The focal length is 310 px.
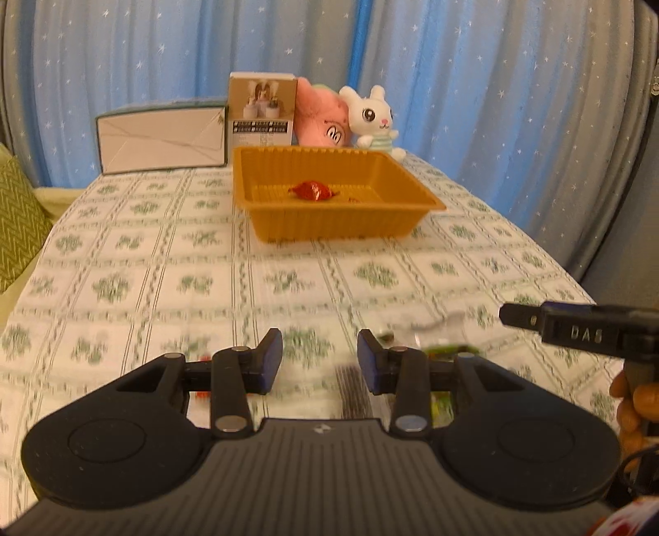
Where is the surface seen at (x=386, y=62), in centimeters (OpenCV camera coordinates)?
(17.4, -53.4, 69.4)

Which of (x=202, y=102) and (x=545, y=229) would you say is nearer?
(x=202, y=102)

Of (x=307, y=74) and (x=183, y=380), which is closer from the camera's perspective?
(x=183, y=380)

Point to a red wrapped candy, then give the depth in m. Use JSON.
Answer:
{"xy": [311, 191], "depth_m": 0.449}

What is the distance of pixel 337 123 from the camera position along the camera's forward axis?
0.610m

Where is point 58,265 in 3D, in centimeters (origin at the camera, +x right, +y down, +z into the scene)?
(-33.5, 0.5, 28.4)

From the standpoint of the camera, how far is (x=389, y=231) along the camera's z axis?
0.408m

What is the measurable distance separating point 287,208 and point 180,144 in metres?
0.348

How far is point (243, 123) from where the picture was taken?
0.551 m

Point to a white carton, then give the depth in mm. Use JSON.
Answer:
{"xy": [163, 139], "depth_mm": 504}

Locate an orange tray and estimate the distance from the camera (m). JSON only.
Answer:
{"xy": [329, 229], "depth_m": 0.379}

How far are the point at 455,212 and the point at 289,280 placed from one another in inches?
14.12

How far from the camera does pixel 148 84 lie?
71.7cm

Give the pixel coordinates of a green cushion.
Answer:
(16,222)

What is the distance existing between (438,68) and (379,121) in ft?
1.315

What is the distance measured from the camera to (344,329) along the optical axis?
284mm

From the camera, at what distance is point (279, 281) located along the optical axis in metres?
0.328

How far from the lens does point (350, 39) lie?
0.651 metres

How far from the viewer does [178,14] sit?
1.963 ft

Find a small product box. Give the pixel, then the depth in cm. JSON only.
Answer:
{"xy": [261, 109], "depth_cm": 54.4}

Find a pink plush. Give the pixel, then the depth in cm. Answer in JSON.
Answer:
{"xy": [323, 120], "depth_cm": 60.1}

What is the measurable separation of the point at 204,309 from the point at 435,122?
0.882 metres

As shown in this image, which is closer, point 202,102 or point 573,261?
point 202,102
